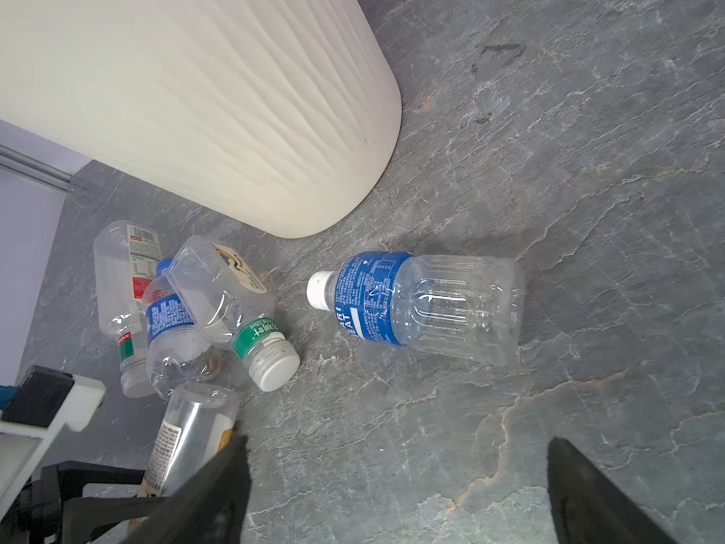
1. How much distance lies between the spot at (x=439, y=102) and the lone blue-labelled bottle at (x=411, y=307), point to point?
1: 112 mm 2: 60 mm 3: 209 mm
3
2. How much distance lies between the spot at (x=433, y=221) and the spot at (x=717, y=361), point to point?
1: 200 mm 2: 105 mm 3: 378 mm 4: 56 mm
1
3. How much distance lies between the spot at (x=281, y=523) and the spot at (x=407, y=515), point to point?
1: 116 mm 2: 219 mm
1
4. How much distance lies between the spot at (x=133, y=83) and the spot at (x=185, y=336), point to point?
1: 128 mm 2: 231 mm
2
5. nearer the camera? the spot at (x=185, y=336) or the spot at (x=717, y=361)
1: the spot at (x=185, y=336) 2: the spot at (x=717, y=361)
2
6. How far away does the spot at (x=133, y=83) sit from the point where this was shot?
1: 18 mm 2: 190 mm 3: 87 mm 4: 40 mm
2
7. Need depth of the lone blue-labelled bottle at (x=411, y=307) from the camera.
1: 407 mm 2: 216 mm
2
